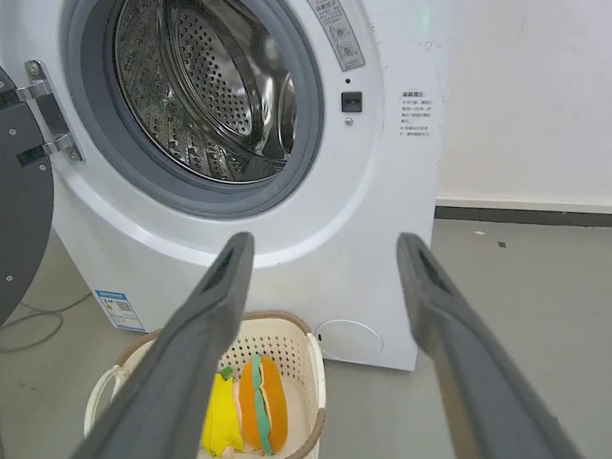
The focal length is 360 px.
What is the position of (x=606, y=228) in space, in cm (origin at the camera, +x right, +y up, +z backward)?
(78.0, 0.2, -89.7)

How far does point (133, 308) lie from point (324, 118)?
1.749 ft

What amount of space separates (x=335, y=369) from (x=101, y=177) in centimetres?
50.4

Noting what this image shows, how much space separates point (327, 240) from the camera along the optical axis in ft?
1.605

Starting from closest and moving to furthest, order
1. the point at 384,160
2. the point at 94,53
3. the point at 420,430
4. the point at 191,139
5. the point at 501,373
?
the point at 501,373, the point at 384,160, the point at 94,53, the point at 420,430, the point at 191,139

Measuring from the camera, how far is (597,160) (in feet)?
2.667

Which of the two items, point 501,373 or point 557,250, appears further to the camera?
point 557,250

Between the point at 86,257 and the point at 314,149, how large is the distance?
47.3 cm

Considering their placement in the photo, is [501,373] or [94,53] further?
[94,53]

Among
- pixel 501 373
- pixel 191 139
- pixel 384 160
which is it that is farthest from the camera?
pixel 191 139

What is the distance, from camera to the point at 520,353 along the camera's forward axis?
645 mm

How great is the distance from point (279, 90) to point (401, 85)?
0.482 metres

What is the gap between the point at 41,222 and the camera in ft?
1.630

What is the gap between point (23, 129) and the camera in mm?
460

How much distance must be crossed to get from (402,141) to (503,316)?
1.707 ft

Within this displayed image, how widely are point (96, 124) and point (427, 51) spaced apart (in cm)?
43.3

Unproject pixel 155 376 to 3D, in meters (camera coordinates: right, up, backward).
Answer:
(-0.028, -0.027, -0.068)

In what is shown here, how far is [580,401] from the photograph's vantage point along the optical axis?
1.843 ft

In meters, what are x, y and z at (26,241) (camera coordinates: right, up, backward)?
(-0.371, -0.016, -0.484)

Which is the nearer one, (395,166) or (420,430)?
(395,166)

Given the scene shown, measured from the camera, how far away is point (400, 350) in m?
0.586

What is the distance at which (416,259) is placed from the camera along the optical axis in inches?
3.88

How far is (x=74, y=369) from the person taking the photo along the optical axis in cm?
73.6
